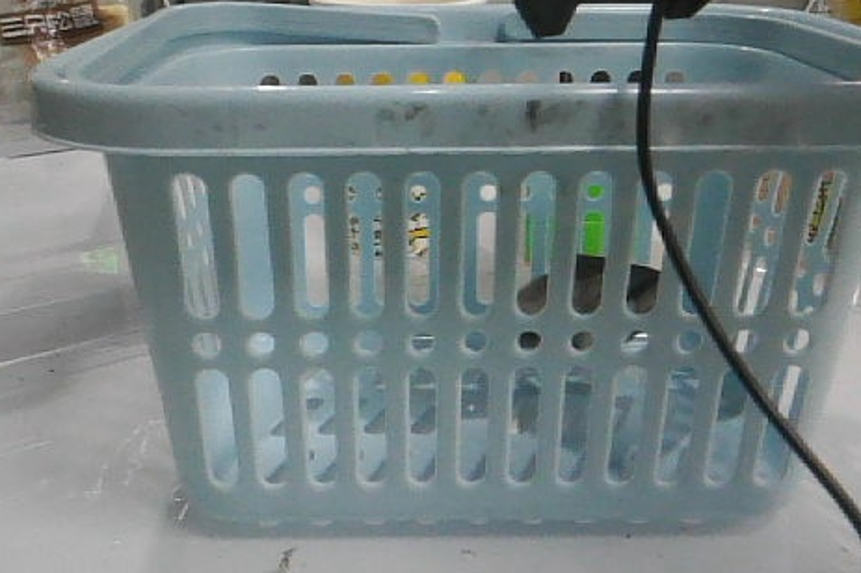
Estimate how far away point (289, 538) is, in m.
0.37
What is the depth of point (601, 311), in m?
0.32
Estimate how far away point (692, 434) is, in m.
0.34
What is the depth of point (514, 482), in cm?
35.3
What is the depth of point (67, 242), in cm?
69.2
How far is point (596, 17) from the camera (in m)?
0.47
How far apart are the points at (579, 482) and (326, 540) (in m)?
0.10
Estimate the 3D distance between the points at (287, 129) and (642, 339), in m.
0.14
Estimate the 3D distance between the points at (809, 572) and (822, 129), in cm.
17.3
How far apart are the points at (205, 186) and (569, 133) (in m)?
0.12
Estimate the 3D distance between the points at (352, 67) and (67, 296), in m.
0.25
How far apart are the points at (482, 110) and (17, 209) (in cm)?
61.2
